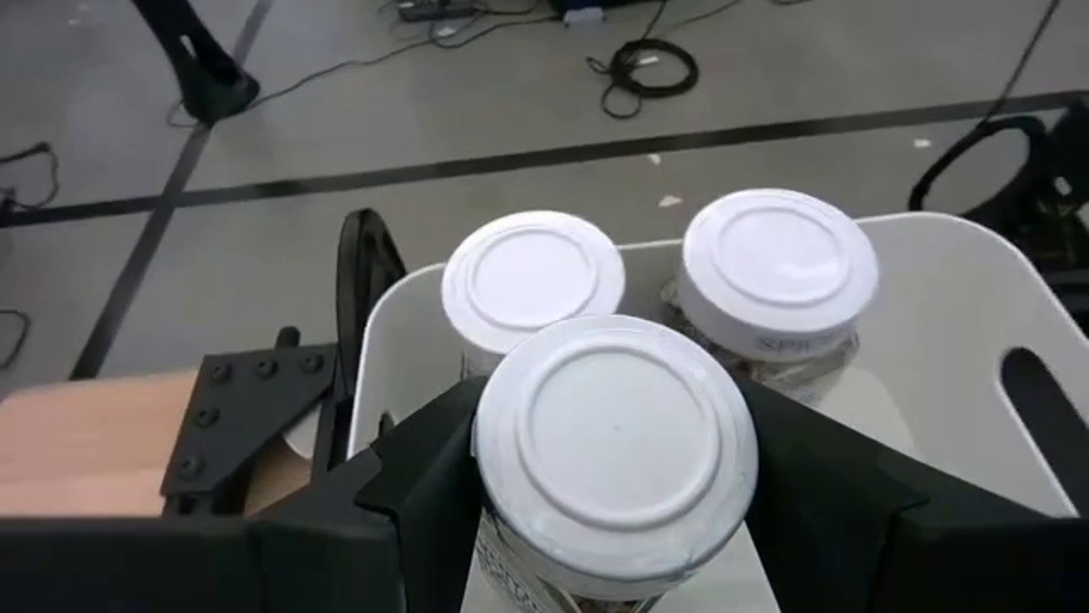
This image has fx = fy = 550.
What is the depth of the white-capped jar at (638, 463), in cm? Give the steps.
Actual size ≈ 4.4 cm
Edge pixels: (478, 463), (756, 463)
Size in the image = 756 - 478 = 278 px
Distance = focal length * actual size / size in the image = 550 * 4.4 / 278 = 8.7 cm
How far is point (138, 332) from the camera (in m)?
1.36
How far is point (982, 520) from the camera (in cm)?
5.6
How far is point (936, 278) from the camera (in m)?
0.17
